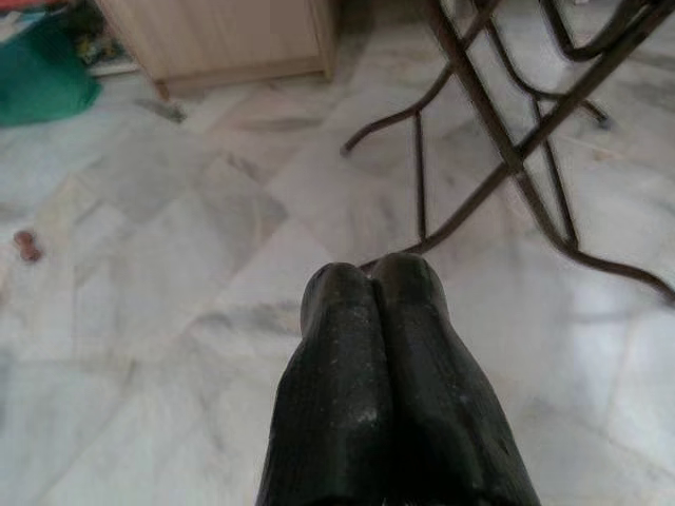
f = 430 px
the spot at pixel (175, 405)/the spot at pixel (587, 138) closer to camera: The spot at pixel (175, 405).
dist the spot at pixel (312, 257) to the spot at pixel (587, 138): 73.8 cm.
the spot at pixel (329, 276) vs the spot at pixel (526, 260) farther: The spot at pixel (526, 260).
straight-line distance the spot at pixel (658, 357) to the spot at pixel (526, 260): 27.6 cm.
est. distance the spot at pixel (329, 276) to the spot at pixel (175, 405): 87.0 cm.
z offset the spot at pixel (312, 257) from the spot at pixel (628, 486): 33.5 cm.
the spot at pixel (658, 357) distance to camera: 72.8 cm.
